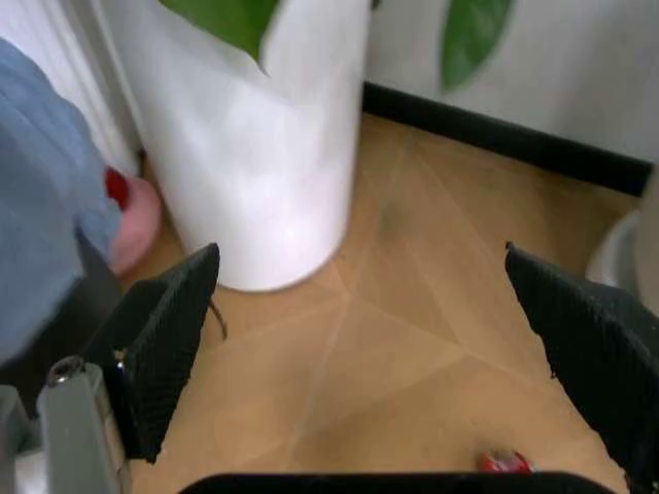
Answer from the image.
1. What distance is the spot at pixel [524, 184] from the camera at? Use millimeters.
roughly 722 millimeters
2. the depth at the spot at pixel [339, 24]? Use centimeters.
roughly 36.4 centimeters
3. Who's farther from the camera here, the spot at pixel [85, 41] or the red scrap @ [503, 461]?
the spot at pixel [85, 41]
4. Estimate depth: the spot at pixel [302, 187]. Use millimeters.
roughly 462 millimeters
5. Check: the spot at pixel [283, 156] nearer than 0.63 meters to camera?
yes
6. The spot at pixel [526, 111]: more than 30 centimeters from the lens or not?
yes
